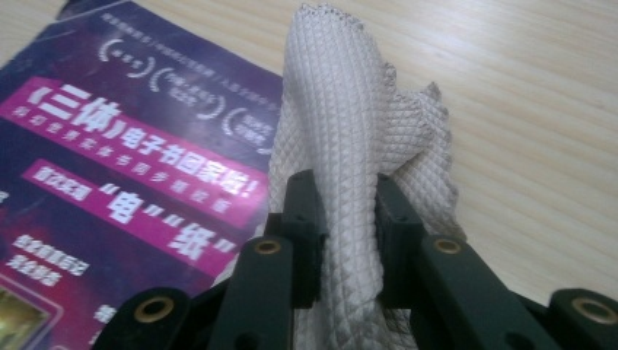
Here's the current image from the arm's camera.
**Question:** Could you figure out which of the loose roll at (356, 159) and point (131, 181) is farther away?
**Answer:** point (131, 181)

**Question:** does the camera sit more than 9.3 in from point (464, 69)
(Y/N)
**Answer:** N

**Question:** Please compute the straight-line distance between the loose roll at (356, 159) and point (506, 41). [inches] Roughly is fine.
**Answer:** 5 in

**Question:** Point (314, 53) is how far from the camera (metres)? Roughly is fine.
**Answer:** 0.09 m

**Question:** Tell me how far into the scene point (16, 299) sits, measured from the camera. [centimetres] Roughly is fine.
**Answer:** 11 cm

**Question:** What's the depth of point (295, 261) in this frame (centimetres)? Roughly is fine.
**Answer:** 7 cm

